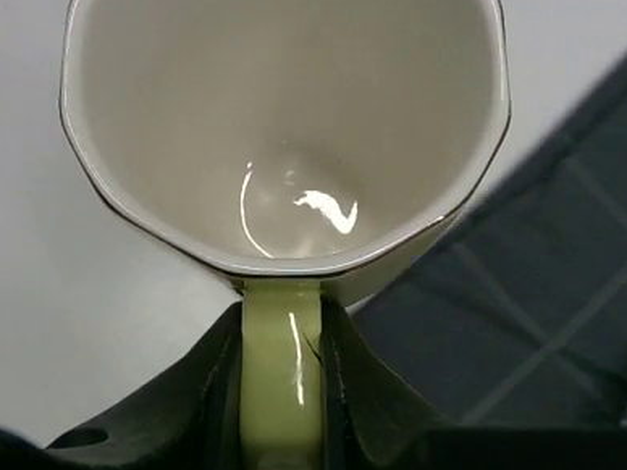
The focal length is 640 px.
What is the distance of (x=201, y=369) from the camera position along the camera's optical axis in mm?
102

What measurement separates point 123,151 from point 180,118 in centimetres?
2.6

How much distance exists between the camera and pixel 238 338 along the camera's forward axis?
114 millimetres

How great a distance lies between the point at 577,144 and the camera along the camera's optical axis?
0.367 meters

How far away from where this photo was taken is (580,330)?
0.327 meters

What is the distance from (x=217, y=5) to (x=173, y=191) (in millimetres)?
43

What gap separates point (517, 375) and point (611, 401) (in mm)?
48

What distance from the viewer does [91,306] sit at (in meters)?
0.312

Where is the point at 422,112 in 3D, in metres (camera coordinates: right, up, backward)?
(0.025, 0.028, -0.146)

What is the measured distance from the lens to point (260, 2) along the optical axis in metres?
0.145

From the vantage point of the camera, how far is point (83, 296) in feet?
1.029

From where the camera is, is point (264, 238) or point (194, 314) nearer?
point (264, 238)

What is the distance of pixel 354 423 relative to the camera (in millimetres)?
78

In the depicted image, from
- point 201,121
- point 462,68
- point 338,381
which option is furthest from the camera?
point 201,121

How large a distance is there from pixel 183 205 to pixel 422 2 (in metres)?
0.072

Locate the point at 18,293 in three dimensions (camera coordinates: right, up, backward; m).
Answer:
(-0.145, -0.029, -0.312)

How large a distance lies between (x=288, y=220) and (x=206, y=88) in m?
0.047

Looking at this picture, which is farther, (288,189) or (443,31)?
(288,189)

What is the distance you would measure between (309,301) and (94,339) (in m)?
0.218

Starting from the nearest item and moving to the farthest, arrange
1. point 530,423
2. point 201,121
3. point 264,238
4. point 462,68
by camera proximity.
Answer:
1. point 462,68
2. point 201,121
3. point 264,238
4. point 530,423

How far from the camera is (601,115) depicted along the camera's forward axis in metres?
0.378

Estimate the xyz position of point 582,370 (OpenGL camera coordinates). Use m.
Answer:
(0.135, -0.068, -0.320)

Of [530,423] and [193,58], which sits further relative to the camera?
[530,423]
